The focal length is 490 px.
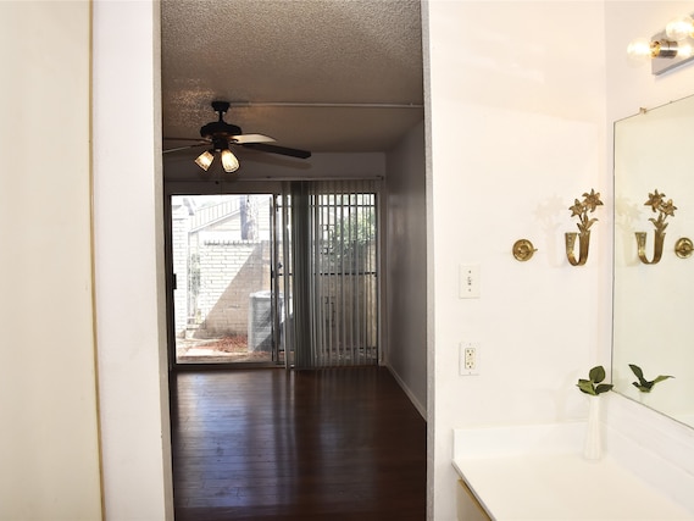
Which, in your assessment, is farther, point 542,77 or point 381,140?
point 381,140

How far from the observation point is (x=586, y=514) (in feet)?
4.12

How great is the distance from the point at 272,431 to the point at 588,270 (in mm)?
2853

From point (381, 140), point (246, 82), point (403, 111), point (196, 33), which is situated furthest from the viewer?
point (381, 140)

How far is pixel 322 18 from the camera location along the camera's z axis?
229cm

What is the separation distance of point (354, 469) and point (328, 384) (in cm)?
198

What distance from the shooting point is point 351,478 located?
3.00 m

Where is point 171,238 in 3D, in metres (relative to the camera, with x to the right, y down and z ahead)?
(-2.04, -0.25, 5.67)

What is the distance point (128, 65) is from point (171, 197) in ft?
15.0

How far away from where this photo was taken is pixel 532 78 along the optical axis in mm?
1571

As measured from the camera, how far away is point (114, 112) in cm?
134

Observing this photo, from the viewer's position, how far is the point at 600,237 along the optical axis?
1616mm

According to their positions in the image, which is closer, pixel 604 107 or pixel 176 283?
pixel 604 107

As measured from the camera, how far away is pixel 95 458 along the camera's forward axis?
4.35 feet

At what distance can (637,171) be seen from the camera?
148 centimetres

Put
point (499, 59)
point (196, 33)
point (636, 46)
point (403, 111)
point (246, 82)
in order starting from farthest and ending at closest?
point (403, 111)
point (246, 82)
point (196, 33)
point (499, 59)
point (636, 46)

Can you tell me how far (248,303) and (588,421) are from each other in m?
4.74

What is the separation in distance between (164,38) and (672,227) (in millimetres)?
2304

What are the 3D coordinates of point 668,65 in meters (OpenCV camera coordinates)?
(0.85, -0.52, 1.33)

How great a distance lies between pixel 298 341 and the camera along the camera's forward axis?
5729mm

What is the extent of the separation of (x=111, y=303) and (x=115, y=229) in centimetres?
20

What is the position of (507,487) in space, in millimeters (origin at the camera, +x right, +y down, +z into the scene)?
(445, 629, 1377)

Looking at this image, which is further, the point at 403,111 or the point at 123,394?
the point at 403,111
